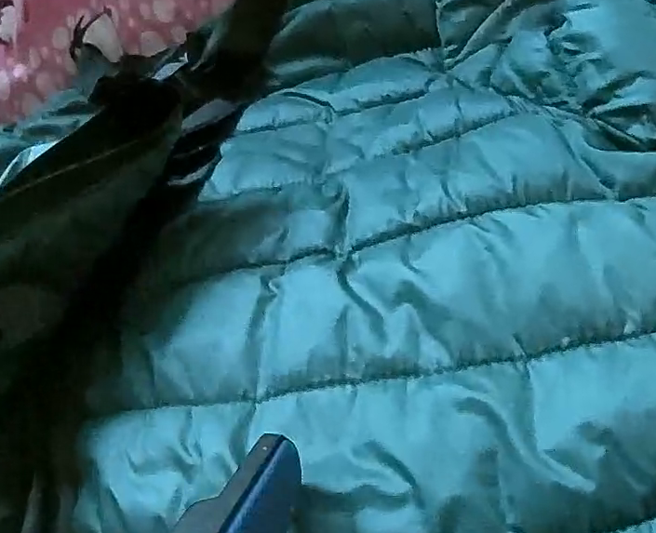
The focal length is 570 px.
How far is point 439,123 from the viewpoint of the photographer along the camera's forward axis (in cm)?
21.2

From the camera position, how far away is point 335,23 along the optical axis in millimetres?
293

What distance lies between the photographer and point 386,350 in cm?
14.5

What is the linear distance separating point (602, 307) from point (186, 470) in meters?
0.115

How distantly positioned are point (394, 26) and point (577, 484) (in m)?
0.245

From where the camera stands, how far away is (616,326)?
0.125 metres

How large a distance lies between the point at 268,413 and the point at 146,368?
0.165 feet

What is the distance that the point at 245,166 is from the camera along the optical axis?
0.815 ft

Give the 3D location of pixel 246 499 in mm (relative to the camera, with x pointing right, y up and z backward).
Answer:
(-16, -41, -97)

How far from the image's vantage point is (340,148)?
237 mm

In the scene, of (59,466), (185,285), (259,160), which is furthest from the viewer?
(259,160)

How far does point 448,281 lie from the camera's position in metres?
0.151

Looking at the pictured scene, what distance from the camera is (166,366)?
0.170m

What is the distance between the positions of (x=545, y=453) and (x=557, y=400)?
13mm

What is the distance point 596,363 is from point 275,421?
81 millimetres

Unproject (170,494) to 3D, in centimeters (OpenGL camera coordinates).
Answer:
(-4.4, -5.8, -14.0)

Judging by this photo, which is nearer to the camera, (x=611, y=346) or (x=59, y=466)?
(x=611, y=346)

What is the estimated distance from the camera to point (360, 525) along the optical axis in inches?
4.67

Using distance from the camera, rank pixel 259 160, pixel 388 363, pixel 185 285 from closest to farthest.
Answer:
pixel 388 363 < pixel 185 285 < pixel 259 160

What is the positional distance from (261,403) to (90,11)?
1.143 feet

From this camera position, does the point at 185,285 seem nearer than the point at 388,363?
No

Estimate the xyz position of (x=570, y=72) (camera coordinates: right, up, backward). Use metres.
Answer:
(0.084, 0.071, -0.185)

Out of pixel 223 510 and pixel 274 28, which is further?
pixel 274 28
